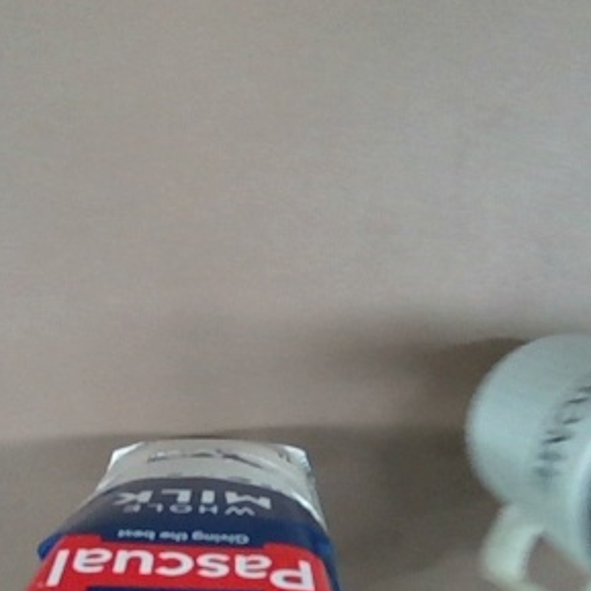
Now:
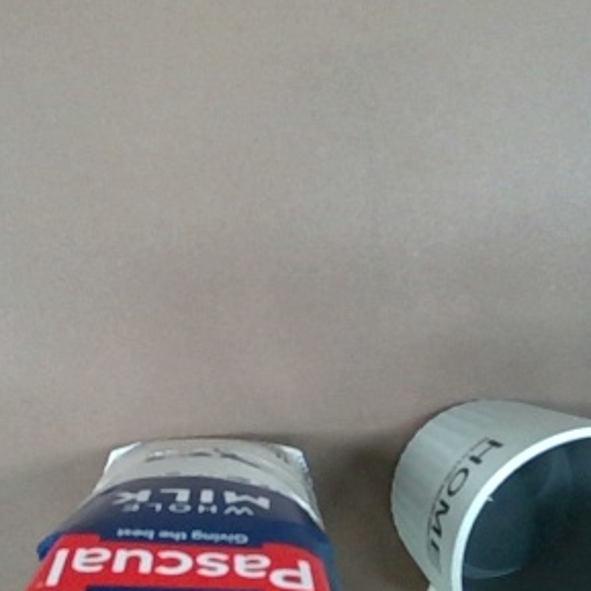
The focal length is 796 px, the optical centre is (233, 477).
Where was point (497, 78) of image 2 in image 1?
[577, 46]
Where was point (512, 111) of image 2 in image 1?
[587, 77]
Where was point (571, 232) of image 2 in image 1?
out of view
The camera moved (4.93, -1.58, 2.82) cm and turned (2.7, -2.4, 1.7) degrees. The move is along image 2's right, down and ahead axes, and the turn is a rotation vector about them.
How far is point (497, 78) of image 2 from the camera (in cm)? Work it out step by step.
Same point in image 1: (577, 46)
Lens distortion: small
Without the rotation = (577, 46) rotated by (-2.7, 2.4, -1.7) degrees = (596, 76)
Parallax in x = 596 − 497 = 99 px
Pixels from centre = 596 − 233 = 363 px
Depth = (focal length × move right − pixels from centre × move ahead) / parallax = (796 × 4.93 − 363 × 2.82) / 99 = (3924.28 − 1023.66) / 99 = 2900.62 / 99 = 29.3 cm
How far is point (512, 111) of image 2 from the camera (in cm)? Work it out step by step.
Same point in image 1: (587, 77)
Lens distortion: small
Without the rotation = (587, 77) rotated by (-2.7, 2.4, -1.7) degrees = (608, 105)
Parallax in x = 608 − 512 = 96 px
Pixels from centre = 608 − 233 = 375 px
Depth = (focal length × move right − pixels from centre × move ahead) / parallax = (796 × 4.93 − 375 × 2.82) / 96 = (3924.28 − 1057.5) / 96 = 2866.78 / 96 = 29.9 cm
